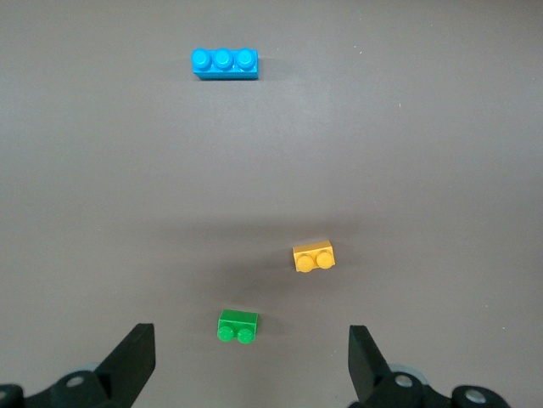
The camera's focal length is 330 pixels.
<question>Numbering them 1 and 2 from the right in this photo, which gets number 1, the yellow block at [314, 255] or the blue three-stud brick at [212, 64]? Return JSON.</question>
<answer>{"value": "the yellow block"}</answer>
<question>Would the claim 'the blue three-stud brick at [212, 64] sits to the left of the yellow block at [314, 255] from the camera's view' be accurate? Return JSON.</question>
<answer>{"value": "yes"}</answer>
